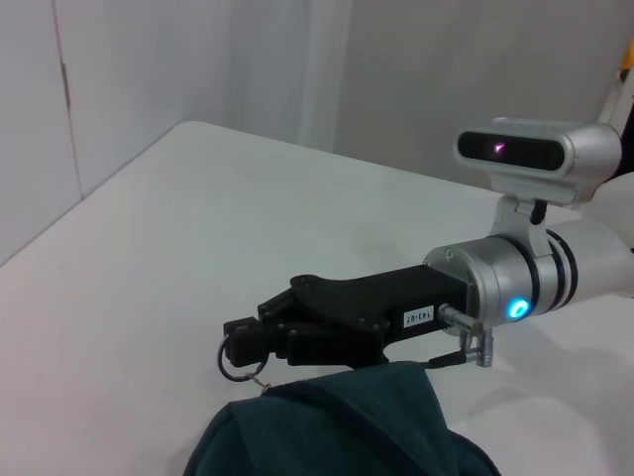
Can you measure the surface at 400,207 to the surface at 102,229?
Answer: The segment joining the surface at 400,207 and the surface at 102,229 has a length of 31.9 centimeters.
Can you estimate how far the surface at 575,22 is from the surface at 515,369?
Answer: Straight-line distance, the surface at 515,369 to the surface at 575,22: 102.5 centimeters.
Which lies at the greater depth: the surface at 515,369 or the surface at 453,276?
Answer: From the camera's viewpoint, the farther of the surface at 515,369 and the surface at 453,276 is the surface at 515,369.
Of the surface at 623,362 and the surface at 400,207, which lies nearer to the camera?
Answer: Comparing the surface at 623,362 with the surface at 400,207, the nearer to the camera is the surface at 623,362.
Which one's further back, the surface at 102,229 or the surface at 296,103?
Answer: In this photo, of the surface at 102,229 and the surface at 296,103, the more distant one is the surface at 296,103.
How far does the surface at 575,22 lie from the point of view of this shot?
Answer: From the lens, the surface at 575,22 is about 127.7 centimeters away.
